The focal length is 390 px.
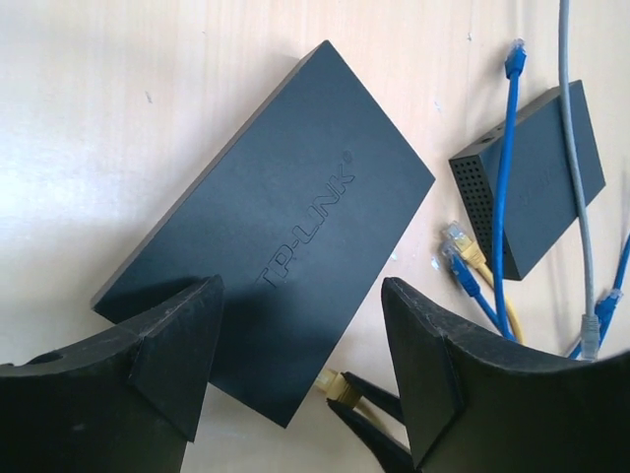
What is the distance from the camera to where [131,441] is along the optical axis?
77 mm

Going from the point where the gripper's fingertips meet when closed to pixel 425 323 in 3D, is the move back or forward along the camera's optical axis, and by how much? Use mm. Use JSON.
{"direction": "back", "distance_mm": 55}

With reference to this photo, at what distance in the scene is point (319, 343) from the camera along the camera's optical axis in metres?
0.17

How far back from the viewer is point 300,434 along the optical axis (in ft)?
0.67

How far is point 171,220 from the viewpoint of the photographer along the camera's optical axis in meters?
0.14

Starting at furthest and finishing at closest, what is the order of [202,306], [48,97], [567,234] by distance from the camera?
[567,234] → [48,97] → [202,306]

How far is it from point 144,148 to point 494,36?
0.27 meters

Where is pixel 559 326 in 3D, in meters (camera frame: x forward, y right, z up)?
(0.347, 0.220, -0.077)

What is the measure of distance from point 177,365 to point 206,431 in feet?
0.31

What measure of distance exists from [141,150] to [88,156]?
0.066 feet

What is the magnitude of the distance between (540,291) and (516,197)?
0.11 meters

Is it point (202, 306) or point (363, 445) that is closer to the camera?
point (202, 306)

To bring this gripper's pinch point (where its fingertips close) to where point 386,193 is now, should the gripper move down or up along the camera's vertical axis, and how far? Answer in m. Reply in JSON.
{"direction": "up", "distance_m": 0.041}

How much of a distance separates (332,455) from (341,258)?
0.12 metres

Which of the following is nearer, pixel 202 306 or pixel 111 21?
pixel 202 306

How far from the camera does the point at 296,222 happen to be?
170 millimetres

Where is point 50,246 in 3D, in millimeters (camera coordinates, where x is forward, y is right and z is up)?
(145, -102, -2)

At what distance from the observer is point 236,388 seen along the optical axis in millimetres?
155

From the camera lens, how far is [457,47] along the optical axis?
0.27 meters

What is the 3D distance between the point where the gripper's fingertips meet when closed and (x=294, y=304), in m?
0.02

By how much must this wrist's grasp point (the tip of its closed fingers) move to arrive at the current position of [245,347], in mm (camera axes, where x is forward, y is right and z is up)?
(7, -23, -26)

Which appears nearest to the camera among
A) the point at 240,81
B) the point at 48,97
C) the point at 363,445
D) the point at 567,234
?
the point at 48,97

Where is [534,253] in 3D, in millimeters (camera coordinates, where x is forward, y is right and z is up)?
(278, 157, -8)

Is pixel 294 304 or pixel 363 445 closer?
pixel 294 304

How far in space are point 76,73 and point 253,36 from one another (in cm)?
8.2

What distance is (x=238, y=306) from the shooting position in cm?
15.5

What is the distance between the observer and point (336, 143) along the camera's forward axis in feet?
0.59
